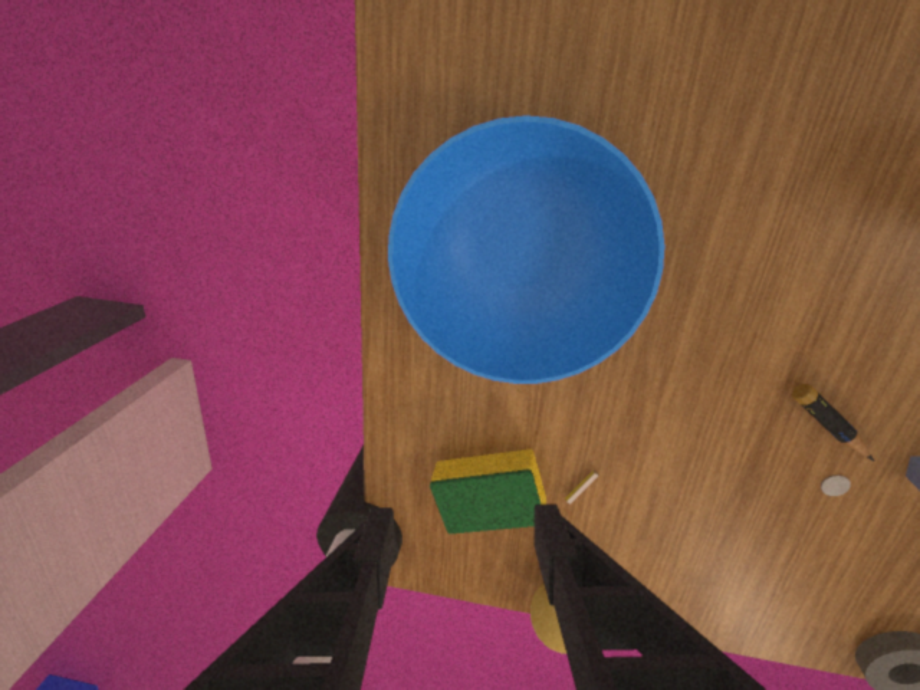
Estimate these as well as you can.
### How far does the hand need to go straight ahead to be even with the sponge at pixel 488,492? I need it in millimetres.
278 mm

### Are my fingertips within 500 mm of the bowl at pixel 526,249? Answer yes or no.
Yes

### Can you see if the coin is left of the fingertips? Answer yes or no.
No

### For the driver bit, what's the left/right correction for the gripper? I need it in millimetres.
111 mm to the right

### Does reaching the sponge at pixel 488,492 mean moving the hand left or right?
Right

